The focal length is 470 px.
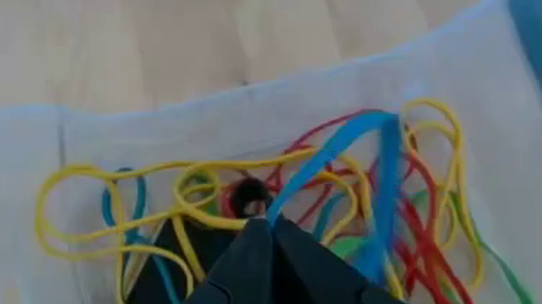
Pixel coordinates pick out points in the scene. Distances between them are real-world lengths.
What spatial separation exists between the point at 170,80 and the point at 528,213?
17.3cm

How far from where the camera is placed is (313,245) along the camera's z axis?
9.1 centimetres

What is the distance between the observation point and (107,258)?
0.187 m

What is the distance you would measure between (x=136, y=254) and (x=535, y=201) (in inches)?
7.06

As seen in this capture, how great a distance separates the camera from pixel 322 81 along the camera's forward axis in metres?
0.227

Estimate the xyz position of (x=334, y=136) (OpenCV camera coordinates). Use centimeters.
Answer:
(2.7, -0.7, 21.1)

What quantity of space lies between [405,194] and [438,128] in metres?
0.039

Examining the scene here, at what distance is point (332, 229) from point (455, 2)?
143 mm

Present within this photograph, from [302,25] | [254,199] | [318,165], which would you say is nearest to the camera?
[254,199]

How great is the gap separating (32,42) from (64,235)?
0.305 feet

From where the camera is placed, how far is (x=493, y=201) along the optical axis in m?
0.224

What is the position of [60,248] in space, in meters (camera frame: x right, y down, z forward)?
(-0.088, 0.040, 0.186)

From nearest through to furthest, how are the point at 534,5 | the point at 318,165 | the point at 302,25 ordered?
the point at 318,165 < the point at 302,25 < the point at 534,5

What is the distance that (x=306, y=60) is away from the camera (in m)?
0.229

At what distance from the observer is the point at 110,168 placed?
19.8cm

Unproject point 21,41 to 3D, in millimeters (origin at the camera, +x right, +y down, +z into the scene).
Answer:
(-118, -52, 208)

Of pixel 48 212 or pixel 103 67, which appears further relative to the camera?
pixel 103 67

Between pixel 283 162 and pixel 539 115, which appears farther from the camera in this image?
pixel 539 115

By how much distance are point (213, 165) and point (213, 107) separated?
31 millimetres

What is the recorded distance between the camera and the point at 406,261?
7.65 inches

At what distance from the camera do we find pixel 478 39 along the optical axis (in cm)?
24.9

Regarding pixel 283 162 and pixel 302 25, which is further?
pixel 302 25

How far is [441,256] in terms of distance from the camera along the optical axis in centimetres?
19.9
